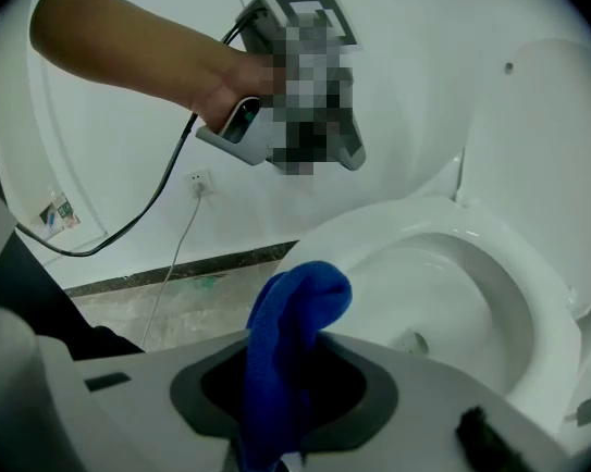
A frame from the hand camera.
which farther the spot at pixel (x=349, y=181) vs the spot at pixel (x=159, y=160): spot at pixel (x=349, y=181)
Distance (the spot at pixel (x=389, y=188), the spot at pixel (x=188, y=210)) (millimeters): 869
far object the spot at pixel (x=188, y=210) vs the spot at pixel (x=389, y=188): spot at pixel (x=389, y=188)
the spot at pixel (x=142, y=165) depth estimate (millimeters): 390
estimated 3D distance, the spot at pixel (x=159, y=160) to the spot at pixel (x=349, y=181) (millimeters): 699
